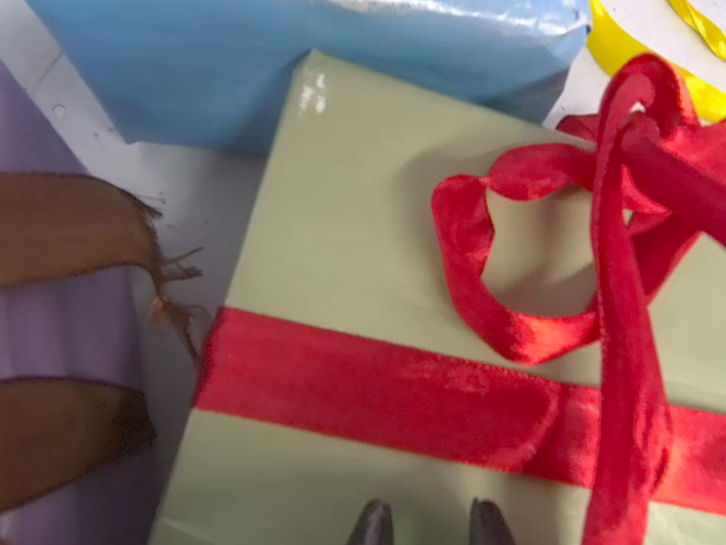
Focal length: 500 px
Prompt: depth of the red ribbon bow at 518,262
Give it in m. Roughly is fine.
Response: 0.11 metres

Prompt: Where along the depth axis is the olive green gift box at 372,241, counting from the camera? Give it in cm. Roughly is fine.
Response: 11 centimetres

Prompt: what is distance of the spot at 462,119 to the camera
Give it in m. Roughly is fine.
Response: 0.12 metres

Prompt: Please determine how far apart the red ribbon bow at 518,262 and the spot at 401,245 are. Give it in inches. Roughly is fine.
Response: 1 inch

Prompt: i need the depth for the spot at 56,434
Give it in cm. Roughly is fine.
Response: 11 centimetres

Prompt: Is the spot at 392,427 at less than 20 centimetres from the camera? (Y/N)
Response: Y

